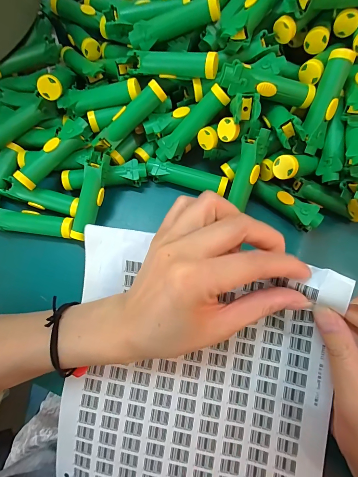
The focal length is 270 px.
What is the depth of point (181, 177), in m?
0.260
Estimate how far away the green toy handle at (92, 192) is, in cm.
25.1
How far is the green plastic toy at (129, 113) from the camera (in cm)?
25.1
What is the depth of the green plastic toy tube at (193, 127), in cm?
25.2
